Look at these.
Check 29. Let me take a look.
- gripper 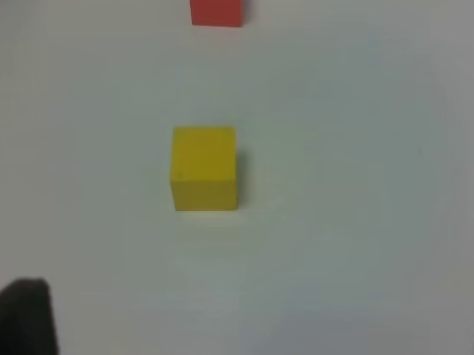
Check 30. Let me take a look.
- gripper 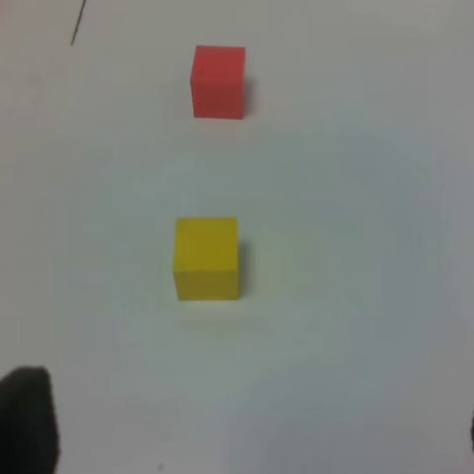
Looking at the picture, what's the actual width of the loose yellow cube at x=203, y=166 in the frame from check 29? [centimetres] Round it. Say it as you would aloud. four centimetres
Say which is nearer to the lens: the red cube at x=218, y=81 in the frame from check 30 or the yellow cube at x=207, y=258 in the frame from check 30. the yellow cube
